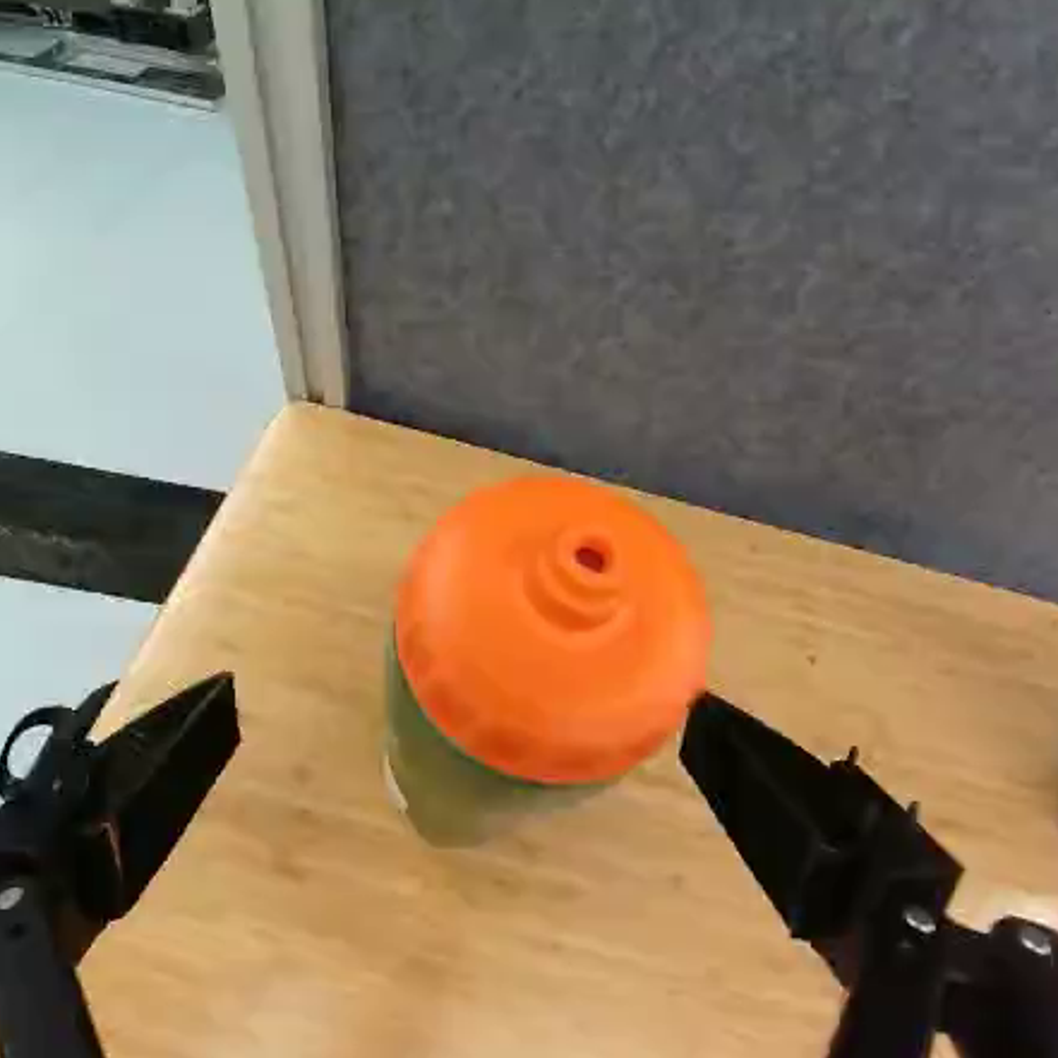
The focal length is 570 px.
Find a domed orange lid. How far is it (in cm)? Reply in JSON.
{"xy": [552, 624], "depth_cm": 11.2}
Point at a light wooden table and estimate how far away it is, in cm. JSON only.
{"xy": [320, 929], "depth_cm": 26.0}
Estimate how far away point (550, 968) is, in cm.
26.1
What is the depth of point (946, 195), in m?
0.24
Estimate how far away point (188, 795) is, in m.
0.15
